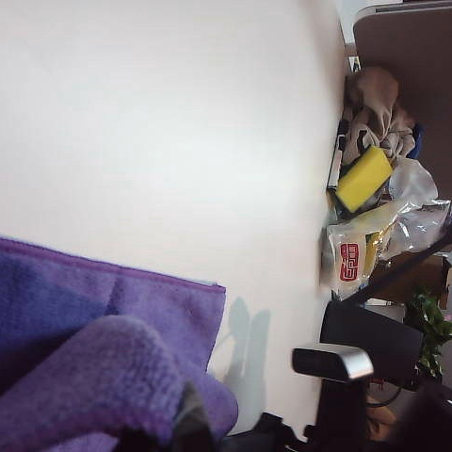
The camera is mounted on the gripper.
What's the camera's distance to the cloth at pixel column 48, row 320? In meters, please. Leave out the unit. 0.192
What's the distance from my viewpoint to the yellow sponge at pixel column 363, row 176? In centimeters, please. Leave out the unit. 74.1
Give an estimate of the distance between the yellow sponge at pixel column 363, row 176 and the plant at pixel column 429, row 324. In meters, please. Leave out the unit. 0.905
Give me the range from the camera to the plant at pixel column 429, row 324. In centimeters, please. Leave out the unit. 141.4
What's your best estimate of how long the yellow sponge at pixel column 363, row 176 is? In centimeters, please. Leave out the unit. 11.1
